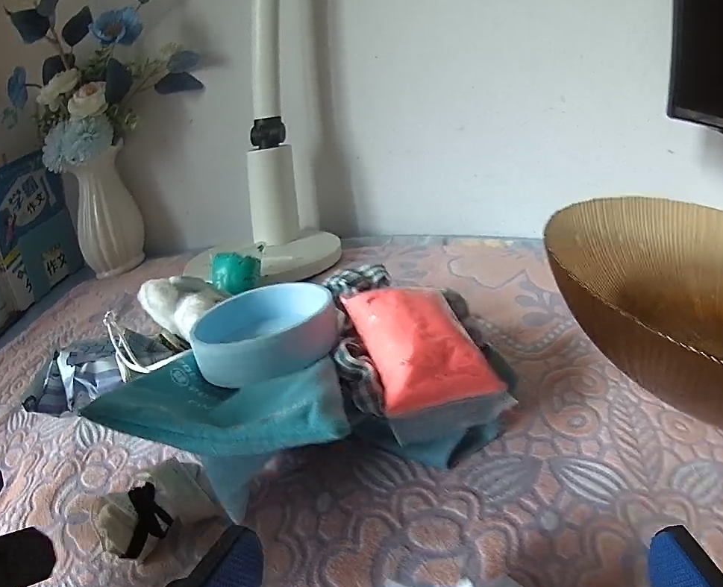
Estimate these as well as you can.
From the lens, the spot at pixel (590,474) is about 0.18 meters away.
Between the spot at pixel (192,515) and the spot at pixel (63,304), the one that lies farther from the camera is the spot at pixel (63,304).
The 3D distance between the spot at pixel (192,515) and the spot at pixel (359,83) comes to 0.43 meters.
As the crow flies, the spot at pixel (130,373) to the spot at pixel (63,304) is 0.32 meters.
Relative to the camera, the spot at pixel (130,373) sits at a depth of 0.25 meters.
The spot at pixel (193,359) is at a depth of 0.20 meters.
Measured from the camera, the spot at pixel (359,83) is 0.46 meters away.
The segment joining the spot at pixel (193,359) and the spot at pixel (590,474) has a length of 0.19 meters.
